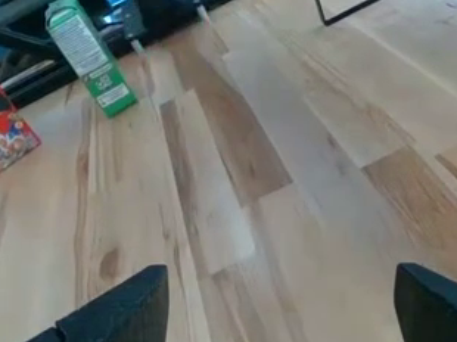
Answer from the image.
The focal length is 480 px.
To drag the green box near (74, 33) away from the centre of the photo, which way should it be pulled, left or right?
[1] right
[2] left
[2] left
Suppose the green box near (74, 33) gets flicked horizontally so it crosses the whole picture before leaving. Does it go left or right?
[1] right
[2] left
[1] right
